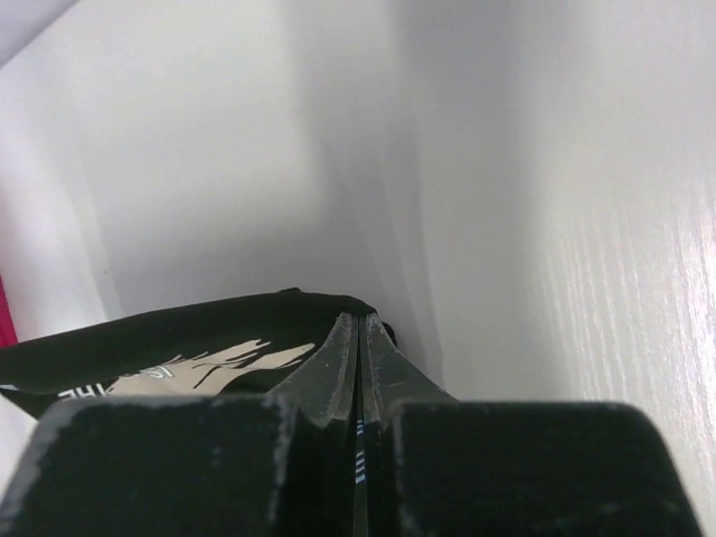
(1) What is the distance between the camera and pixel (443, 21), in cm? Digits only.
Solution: 19.3
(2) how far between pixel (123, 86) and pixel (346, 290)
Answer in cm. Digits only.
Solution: 21.8
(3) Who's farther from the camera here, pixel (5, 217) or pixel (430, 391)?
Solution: pixel (5, 217)
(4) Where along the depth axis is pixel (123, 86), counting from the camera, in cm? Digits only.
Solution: 30.1
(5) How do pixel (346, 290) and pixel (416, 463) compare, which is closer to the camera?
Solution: pixel (416, 463)
